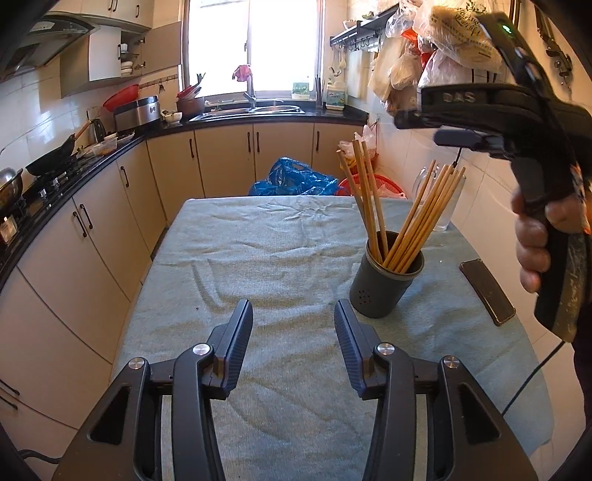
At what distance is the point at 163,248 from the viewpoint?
0.394 m

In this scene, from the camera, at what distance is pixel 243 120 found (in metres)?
1.180

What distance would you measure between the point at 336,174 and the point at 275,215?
1.109 meters

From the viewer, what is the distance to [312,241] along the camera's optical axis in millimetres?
430

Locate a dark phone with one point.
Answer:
(487, 291)

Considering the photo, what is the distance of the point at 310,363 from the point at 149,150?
1549 millimetres

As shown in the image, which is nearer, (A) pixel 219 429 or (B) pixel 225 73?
(A) pixel 219 429

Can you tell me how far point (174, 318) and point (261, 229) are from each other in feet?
0.790

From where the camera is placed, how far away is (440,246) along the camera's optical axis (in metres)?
0.435

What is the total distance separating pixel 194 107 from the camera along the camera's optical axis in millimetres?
1331

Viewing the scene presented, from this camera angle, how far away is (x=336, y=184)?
744mm

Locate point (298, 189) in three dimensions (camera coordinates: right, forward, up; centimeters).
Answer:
(1.6, 80.4, 20.7)

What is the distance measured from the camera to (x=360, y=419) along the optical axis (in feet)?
0.645

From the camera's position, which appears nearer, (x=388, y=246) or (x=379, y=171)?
(x=388, y=246)

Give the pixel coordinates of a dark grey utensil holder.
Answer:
[385,285]

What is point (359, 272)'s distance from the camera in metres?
0.295

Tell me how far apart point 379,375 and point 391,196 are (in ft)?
3.053

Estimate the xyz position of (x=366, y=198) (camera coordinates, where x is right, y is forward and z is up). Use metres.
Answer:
(0.080, 0.239, 0.053)

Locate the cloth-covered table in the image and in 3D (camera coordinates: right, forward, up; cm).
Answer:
(278,252), at (-2.9, 40.5, -1.0)
